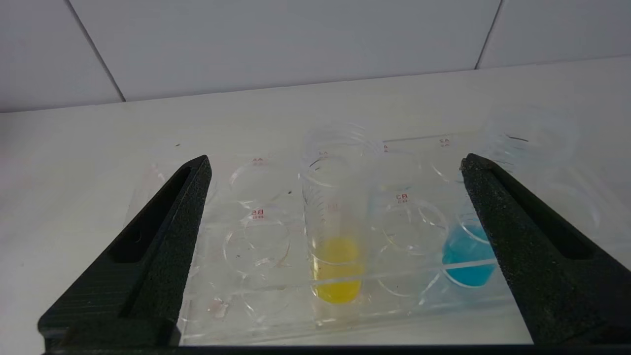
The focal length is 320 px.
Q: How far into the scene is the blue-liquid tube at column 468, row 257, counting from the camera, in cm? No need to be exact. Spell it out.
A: Seventeen centimetres.
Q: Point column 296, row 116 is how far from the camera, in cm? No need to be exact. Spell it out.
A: Thirty-two centimetres.
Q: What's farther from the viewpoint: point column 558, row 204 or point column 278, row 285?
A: Point column 558, row 204.
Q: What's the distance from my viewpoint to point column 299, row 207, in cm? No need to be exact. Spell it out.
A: Twenty-five centimetres.
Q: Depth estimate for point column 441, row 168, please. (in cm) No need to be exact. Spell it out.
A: Twenty-seven centimetres.
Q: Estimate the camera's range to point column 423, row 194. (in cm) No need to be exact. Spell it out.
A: Twenty-five centimetres.
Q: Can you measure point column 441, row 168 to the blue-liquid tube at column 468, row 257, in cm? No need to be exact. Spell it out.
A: Twelve centimetres.
